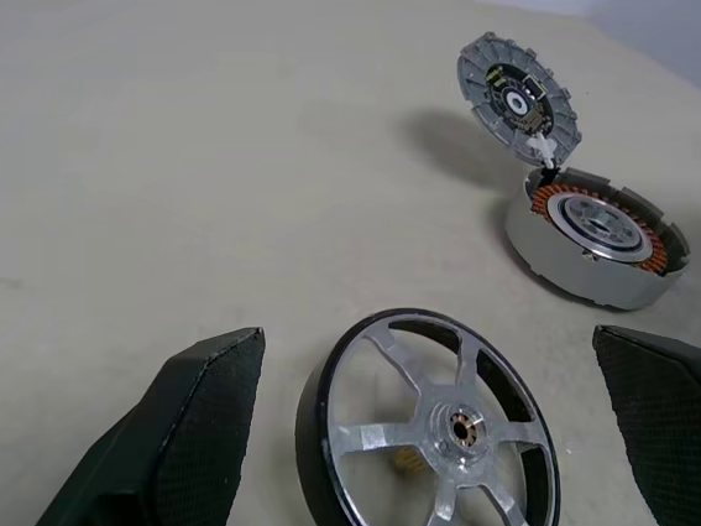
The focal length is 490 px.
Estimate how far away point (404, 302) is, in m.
0.187
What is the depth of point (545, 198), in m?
0.228
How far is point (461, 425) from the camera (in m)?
0.124
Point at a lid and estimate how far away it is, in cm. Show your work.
Location: (516, 95)
Edge pixels: (471, 45), (568, 156)
Size in pixels = √((568 − 471)² + (156 − 45)²) = 147 px
Physical size ≈ 7.3 cm
Distance from the camera = focal length × physical size / size in pixels = 490 × 7.3 / 147 = 24.3 cm
